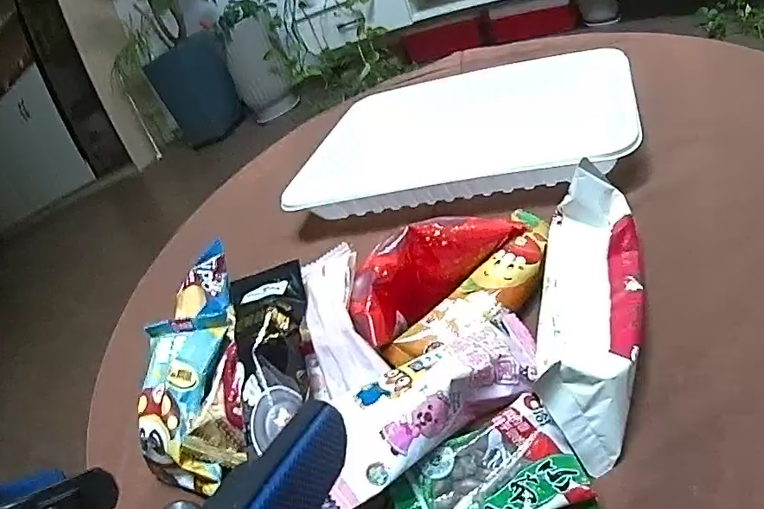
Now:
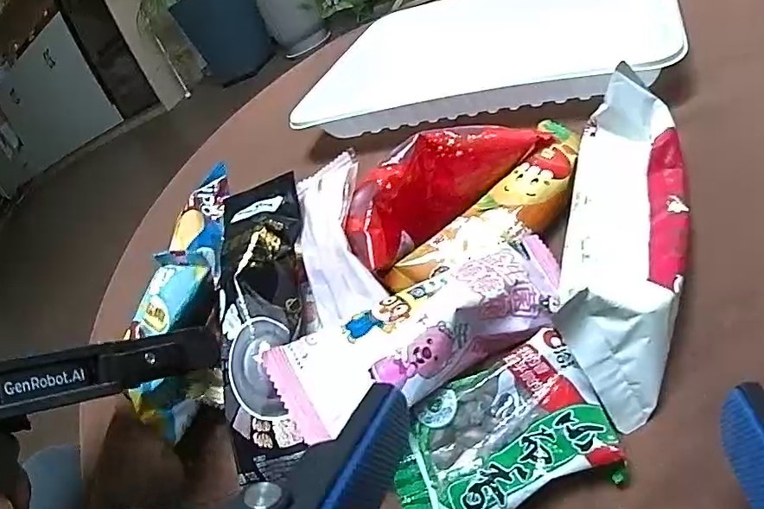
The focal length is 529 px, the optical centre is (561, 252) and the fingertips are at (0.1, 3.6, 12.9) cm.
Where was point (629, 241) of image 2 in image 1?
[593, 318]
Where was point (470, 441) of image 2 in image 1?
[466, 489]
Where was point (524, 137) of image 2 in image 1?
[499, 228]
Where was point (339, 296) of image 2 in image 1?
[345, 369]
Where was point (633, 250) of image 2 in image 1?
[597, 325]
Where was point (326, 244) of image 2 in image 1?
[332, 324]
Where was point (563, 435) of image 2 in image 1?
[544, 479]
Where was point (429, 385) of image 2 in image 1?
[430, 444]
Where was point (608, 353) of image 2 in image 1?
[578, 412]
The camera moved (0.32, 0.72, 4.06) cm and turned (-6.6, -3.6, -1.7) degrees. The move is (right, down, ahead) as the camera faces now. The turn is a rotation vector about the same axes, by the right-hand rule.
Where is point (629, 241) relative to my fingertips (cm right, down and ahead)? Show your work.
Match in image 1: (593, 318)
Lens distortion: small
Corrected for the turn = (593, 318) rotated by (6.6, 3.6, 1.7) degrees = (625, 258)
Shift in y = 258 - 241 = 17 px
Pixels from centre = 258 - 252 = 6 px
Depth = (focal length * move down - pixels from centre * move ahead) / shift = (529 * 0.72 - 6 * 4.06) / 17 = (380.88 - 24.36) / 17 = 356.52 / 17 = 21.0 cm
Right of the camera = (x - centre x) * depth / focal length = (629 - 561) * 21.0 / 529 = 2.7 cm
Down from the camera = (y - centre y) * depth / focal length = (241 - 252) * 21.0 / 529 = -0.4 cm
From the fingertips = (right, down, depth) - fingertips = (2.7, -0.4, 21.0) - (0.1, 3.6, 12.9) = (2.6, -4.0, 8.1) cm
Is that point where the fingertips would close? no
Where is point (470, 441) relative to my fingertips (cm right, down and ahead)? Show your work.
Match in image 1: (466, 489)
Lens distortion: too large to triangulate
Estimated depth: about 17.1 cm
Right of the camera: about -3.1 cm
Down from the camera: about 6.5 cm
From the fingertips = (right, down, depth) - fingertips = (-3.1, 6.5, 17.1) - (0.1, 3.6, 12.9) = (-3.2, 2.9, 4.2) cm
Is that point where the fingertips would close? no
